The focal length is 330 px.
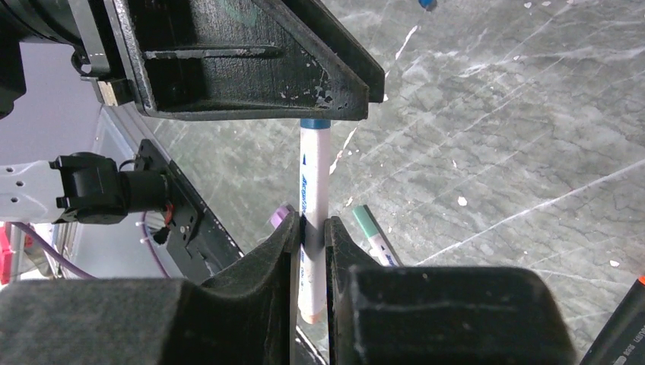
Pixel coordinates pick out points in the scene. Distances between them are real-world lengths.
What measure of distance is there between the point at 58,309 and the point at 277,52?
104 millimetres

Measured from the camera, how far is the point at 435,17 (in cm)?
26.3

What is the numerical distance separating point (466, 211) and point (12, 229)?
1.45 meters

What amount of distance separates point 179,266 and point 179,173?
144 mm

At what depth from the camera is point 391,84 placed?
28.9 cm

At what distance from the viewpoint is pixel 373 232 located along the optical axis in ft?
1.00

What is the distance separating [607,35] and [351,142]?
19.7 centimetres

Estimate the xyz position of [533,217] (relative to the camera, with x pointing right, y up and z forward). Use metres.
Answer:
(0.144, -0.026, 0.229)

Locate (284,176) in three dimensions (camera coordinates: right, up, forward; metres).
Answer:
(-0.050, 0.005, 0.371)

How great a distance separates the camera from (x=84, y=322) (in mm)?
31

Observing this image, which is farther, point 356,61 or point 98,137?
point 98,137

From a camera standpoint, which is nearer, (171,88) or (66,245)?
(171,88)

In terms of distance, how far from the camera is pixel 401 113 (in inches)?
11.21

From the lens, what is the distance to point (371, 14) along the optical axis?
298mm

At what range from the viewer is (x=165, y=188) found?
1.625 feet

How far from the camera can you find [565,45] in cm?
21.4

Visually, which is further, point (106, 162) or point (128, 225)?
point (128, 225)
